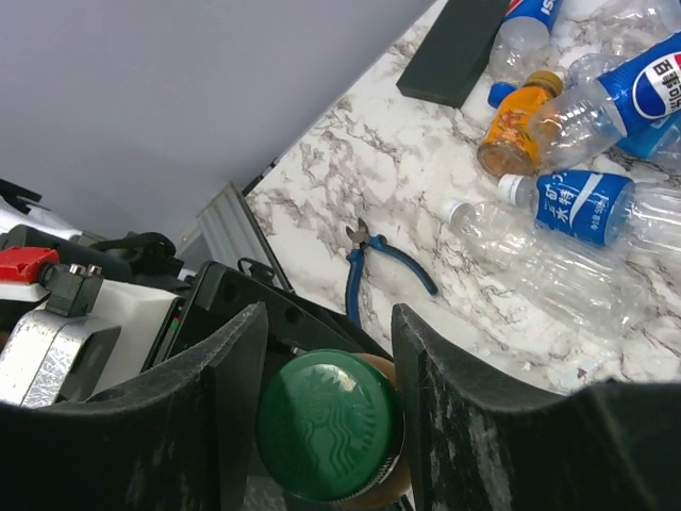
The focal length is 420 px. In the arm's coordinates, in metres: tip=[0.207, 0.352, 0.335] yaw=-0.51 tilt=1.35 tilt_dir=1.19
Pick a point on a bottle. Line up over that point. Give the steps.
Bottle: at (507, 151)
Spot straight below the gripper: (514, 400)
Error right in the image ~ 0.049 m
Error up in the image ~ 0.230 m
Image right, in the arm's axes = (cos(yaw), sin(yaw)) = (cos(-0.51), sin(-0.51)) = (0.873, -0.488)
Image up, in the arm's axes = (-sin(yaw), cos(yaw)) = (0.488, 0.873)
Move = error right * image right + error up * image up = 0.049 * (0.873, -0.488) + 0.230 * (0.488, 0.873) = (0.155, 0.177) m
New position = tip + move = (0.207, 0.352) + (0.155, 0.177) = (0.362, 0.529) m
Length of the move = sqrt(0.155**2 + 0.177**2) = 0.235 m
Lined up before moving (within 0.02 m)? 0.235 >= 0.02, so no
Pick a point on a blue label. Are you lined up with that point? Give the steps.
Blue label: at (578, 199)
Spot straight below the gripper: (514, 400)
Error right in the image ~ 0.096 m
Error up in the image ~ 0.156 m
Image right, in the arm's axes = (cos(yaw), sin(yaw)) = (cos(-0.51), sin(-0.51)) = (0.873, -0.488)
Image up, in the arm's axes = (-sin(yaw), cos(yaw)) = (0.488, 0.873)
Move = error right * image right + error up * image up = 0.096 * (0.873, -0.488) + 0.156 * (0.488, 0.873) = (0.160, 0.089) m
New position = tip + move = (0.207, 0.352) + (0.160, 0.089) = (0.367, 0.441) m
Length of the move = sqrt(0.160**2 + 0.089**2) = 0.183 m
Lined up (within 0.02 m)? 0.183 >= 0.02, so no
